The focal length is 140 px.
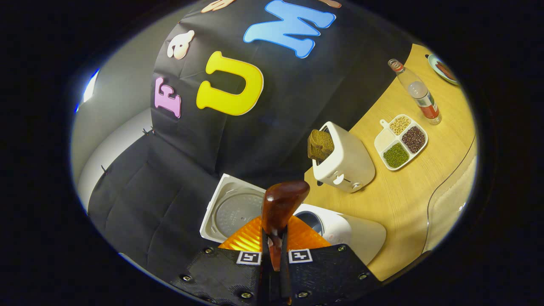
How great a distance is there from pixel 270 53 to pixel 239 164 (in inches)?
27.45

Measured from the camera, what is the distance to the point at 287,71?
443mm

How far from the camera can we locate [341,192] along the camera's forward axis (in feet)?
1.493

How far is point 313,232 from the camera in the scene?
9.2 centimetres

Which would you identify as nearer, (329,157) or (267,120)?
(329,157)

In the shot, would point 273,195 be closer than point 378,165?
Yes

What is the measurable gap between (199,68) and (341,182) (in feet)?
2.636

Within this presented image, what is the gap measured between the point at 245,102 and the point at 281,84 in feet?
0.603

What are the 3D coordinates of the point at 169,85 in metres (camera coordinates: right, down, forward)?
(-0.636, -0.487, 0.548)

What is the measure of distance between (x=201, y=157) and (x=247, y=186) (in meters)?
0.643

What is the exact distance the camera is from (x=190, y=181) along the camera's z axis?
869 mm

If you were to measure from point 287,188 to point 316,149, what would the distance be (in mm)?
362

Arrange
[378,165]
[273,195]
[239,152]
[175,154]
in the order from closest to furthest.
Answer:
[273,195] → [378,165] → [239,152] → [175,154]

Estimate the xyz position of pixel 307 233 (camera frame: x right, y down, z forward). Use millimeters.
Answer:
(28, 72, 92)

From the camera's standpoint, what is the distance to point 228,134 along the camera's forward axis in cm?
69.8

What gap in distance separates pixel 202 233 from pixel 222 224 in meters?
0.073

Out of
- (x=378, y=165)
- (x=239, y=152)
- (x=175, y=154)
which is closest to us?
(x=378, y=165)

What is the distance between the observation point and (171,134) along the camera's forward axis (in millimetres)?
785

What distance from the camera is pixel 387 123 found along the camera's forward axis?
0.336 meters

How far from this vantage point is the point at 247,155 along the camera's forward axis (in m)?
0.770

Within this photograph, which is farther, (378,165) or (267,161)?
(267,161)

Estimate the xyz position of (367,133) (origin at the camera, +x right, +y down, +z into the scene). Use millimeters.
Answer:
(378, -99, 443)

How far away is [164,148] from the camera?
34.88 inches
